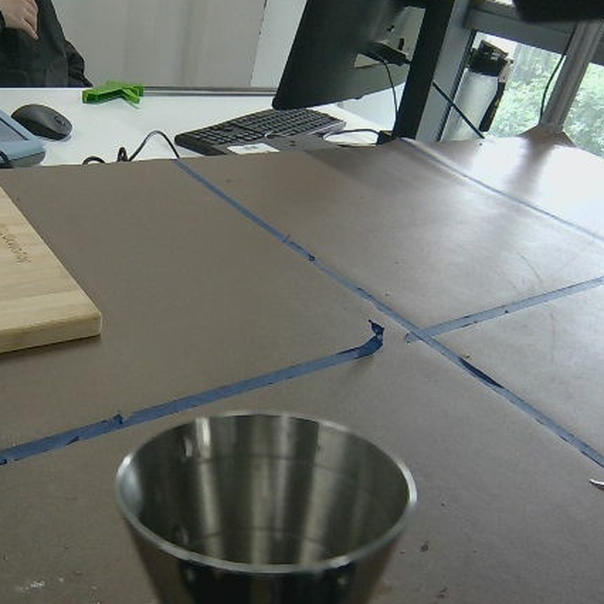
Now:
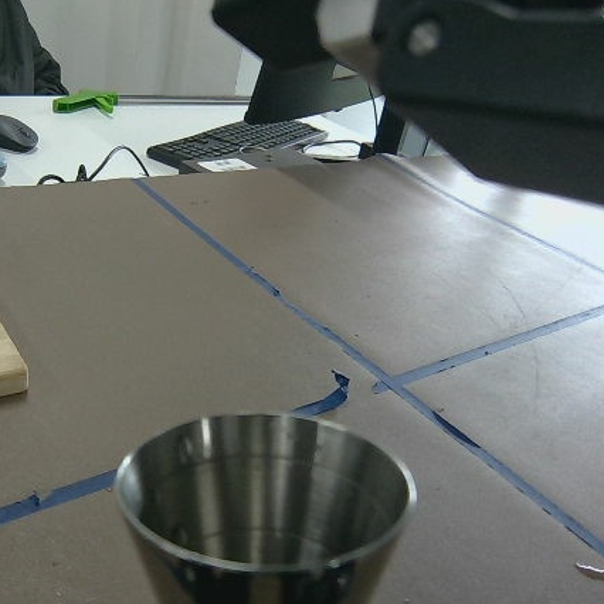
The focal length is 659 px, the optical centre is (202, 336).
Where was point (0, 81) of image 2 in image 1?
[30, 74]
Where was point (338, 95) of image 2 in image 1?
[359, 83]
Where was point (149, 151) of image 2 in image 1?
[177, 138]
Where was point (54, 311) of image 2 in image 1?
[114, 270]
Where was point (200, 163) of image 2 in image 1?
[229, 148]
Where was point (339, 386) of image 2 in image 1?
[375, 334]
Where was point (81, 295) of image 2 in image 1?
[136, 258]
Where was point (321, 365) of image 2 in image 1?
[357, 318]
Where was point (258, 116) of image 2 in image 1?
[283, 103]
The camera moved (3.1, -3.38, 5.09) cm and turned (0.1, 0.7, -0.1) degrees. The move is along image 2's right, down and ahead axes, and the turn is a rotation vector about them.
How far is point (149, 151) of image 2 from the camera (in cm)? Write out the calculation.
Match in image 1: (177, 138)
Lens distortion: small
Corrected for the turn = (177, 138) rotated by (-0.1, -0.7, 0.1) degrees = (169, 139)
Shift in x = 169 − 149 = 20 px
Pixels from centre = 169 − 202 = -33 px
Depth = (focal length × move right − pixels from centre × move ahead) ÷ shift = (659 × 3.1 − (-33) × 5.09) ÷ 20 = (2042.9 − (-167.97)) ÷ 20 = 2210.87 ÷ 20 = 110.5 cm
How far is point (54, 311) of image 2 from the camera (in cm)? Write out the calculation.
Match in image 1: (114, 270)
Lens distortion: small
Corrected for the turn = (114, 270) rotated by (-0.1, -0.7, 0.1) degrees = (106, 271)
Shift in x = 106 − 54 = 52 px
Pixels from centre = 106 − 202 = -96 px
Depth = (focal length × move right − pixels from centre × move ahead) ÷ shift = (659 × 3.1 − (-96) × 5.09) ÷ 52 = (2042.9 − (-488.64)) ÷ 52 = 2531.54 ÷ 52 = 48.7 cm
